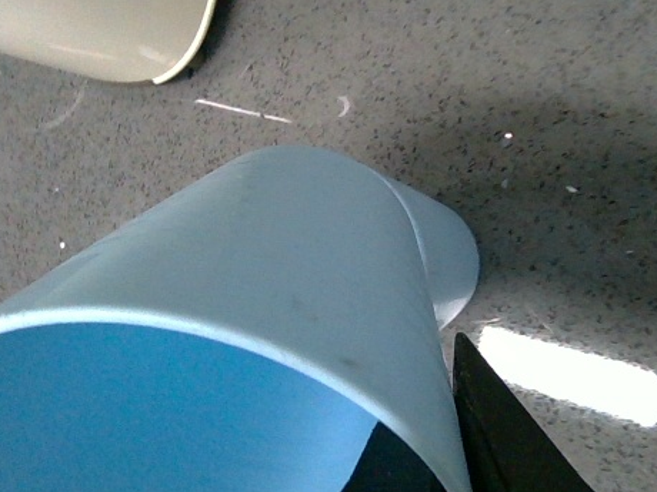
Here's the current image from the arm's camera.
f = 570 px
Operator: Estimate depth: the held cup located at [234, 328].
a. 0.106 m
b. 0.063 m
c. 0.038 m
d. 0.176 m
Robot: b
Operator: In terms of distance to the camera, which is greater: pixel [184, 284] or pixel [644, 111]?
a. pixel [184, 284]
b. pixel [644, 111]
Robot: b
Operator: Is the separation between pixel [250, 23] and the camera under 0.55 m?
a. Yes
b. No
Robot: a
